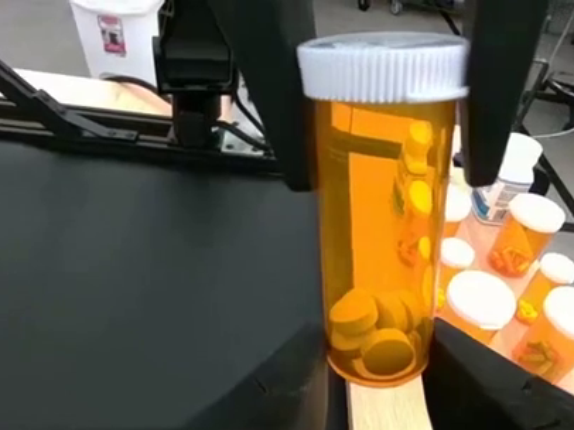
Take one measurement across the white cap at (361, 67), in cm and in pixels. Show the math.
Real size: about 2.4 cm
Opposite edges: (300, 67), (464, 67)
Size in the image = 464 - 300 = 164 px
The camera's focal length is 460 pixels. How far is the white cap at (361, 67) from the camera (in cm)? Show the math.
Depth = focal length * real size / size in the image = 460 * 2.4 / 164 = 6.7 cm
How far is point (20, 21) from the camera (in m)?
2.617
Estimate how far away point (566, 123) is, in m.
2.811
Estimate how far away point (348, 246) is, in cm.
8.3
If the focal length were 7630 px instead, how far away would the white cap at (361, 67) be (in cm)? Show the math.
Depth = focal length * real size / size in the image = 7630 * 2.4 / 164 = 111.7 cm
